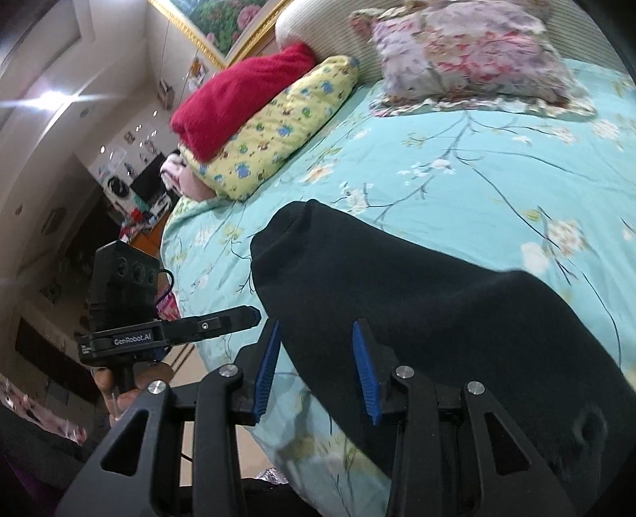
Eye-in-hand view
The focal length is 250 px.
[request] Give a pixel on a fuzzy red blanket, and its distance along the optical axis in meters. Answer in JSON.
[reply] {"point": [238, 99], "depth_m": 0.462}
